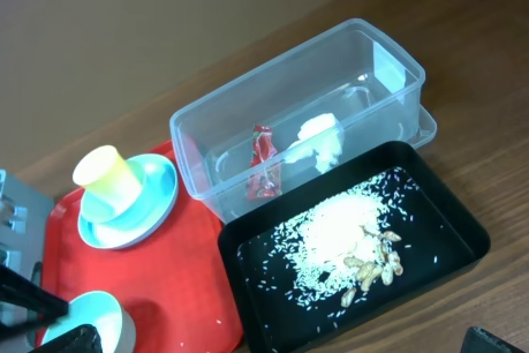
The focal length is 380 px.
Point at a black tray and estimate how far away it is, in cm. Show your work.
Pixel: (443, 246)
Edge pixels: (236, 301), (452, 194)
Size in the image = √((452 − 236)² + (301 − 194)²) = 241 px
Actual size ≈ 26.9 cm
Depth = focal length × actual size / size in the image = 380 × 26.9 / 241 = 42.4 cm
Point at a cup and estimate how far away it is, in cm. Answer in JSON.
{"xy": [105, 177], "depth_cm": 53.9}
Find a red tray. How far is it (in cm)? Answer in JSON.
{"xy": [164, 277], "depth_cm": 51.2}
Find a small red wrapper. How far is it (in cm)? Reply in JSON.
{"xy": [264, 182], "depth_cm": 45.9}
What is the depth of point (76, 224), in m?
0.636
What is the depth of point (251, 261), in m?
0.481
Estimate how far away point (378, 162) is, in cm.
48.1
